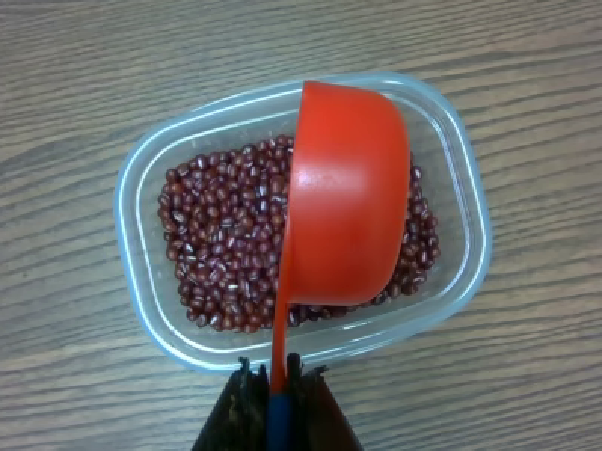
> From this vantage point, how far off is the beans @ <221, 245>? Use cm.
The beans @ <221, 245> appears at a camera distance of 23 cm.
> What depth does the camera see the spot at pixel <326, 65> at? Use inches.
The estimated depth of the spot at pixel <326, 65> from the camera is 11 in.
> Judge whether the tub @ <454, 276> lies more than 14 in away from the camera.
no
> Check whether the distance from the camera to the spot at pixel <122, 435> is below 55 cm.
yes
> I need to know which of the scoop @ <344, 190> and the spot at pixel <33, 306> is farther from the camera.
Measured from the camera, the farther of the scoop @ <344, 190> and the spot at pixel <33, 306> is the spot at pixel <33, 306>.
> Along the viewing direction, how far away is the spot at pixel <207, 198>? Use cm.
The depth of the spot at pixel <207, 198> is 24 cm.
